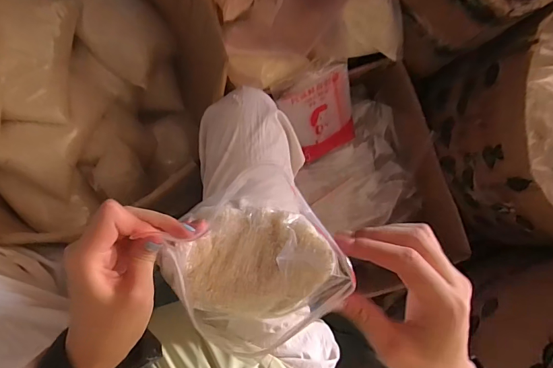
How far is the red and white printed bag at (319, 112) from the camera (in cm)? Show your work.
Endpoints: (275, 101), (347, 65)
Physical size ≈ 17.2 cm
Size in pixels = √((347 − 275)² + (101 − 65)²) = 80 px
Focal length ≈ 370 px
Distance = focal length × physical size ÷ size in pixels = 370 × 17.2 ÷ 80 = 79.5 cm
